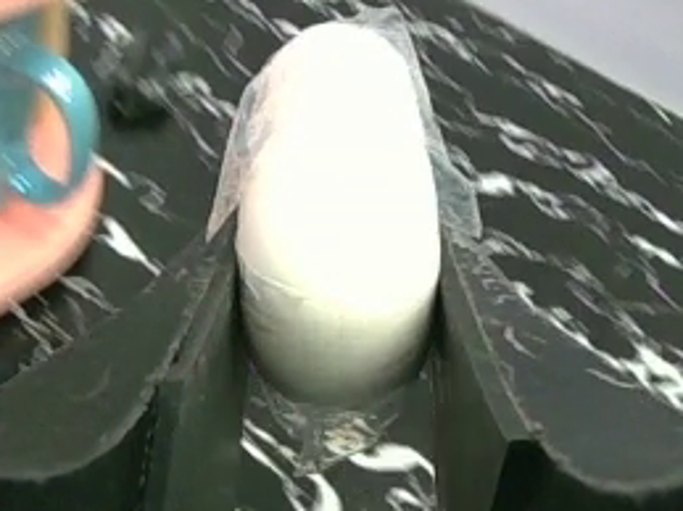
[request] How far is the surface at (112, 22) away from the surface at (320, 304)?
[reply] About 620 millimetres apart.
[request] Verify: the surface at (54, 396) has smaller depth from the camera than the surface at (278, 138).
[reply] Yes
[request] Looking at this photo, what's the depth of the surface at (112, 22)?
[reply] That's 692 millimetres.
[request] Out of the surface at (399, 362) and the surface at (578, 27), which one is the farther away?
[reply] The surface at (578, 27), it's more distant.
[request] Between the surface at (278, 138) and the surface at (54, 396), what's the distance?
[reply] About 52 millimetres.
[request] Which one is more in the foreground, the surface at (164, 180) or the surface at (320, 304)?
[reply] The nearer one is the surface at (320, 304).
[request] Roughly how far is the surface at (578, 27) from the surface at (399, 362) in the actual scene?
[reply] Approximately 749 millimetres.
